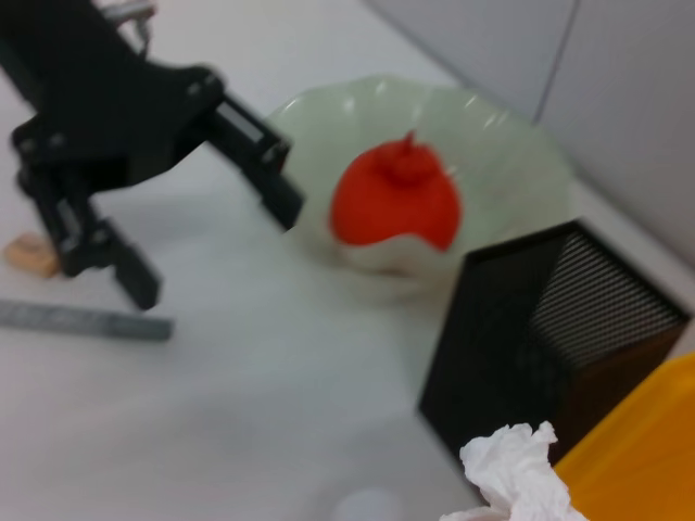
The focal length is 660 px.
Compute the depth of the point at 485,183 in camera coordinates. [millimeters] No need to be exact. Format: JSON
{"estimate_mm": 514}
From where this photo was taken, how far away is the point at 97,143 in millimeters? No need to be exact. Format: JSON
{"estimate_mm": 270}
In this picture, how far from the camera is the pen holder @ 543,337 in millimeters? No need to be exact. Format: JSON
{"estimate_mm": 260}
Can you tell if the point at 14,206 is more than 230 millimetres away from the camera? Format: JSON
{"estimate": true}
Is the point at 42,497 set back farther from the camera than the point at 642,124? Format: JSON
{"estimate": false}
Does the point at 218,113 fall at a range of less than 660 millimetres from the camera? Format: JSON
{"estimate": true}
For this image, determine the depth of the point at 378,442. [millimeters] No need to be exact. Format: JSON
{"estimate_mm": 342}
